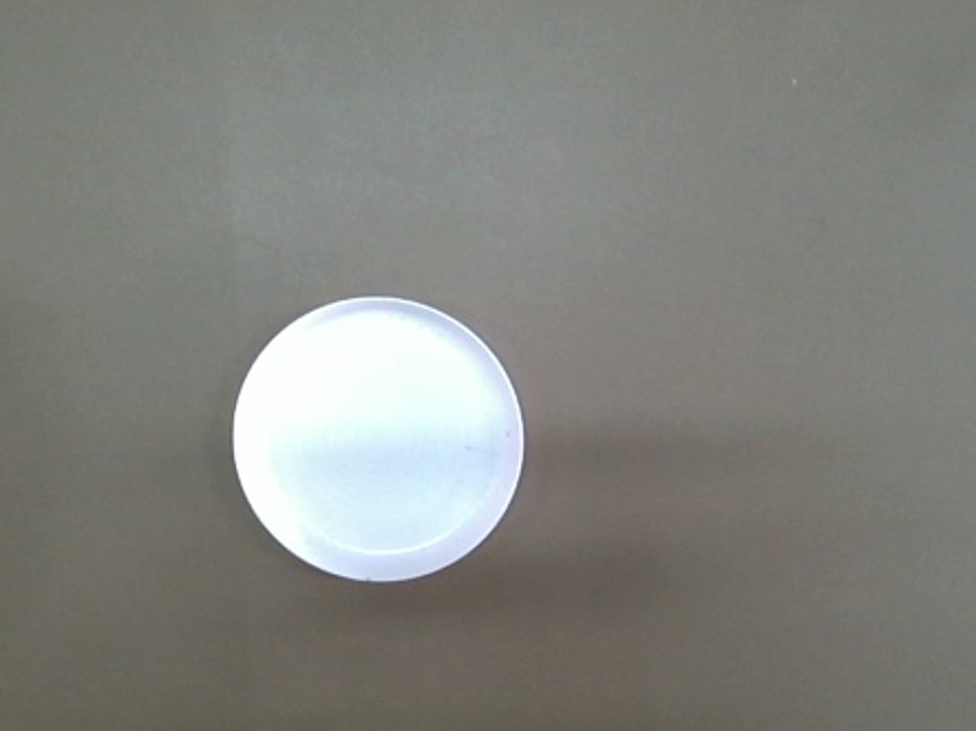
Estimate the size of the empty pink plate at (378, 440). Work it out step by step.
Real span ≈ 18.7 cm
Opposite edges: (232, 439), (524, 439)
Span in pixels = 524 − 232 = 292 px
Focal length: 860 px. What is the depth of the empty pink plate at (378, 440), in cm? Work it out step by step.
Depth = focal length × real span / span in pixels = 860 × 18.7 / 292 = 55.1 cm
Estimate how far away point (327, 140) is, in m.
0.525
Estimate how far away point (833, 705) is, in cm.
61.3
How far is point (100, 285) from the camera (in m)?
0.540
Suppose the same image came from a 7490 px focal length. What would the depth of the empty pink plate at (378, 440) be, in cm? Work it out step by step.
Depth = focal length × real span / span in pixels = 7490 × 18.7 / 292 = 479.7 cm
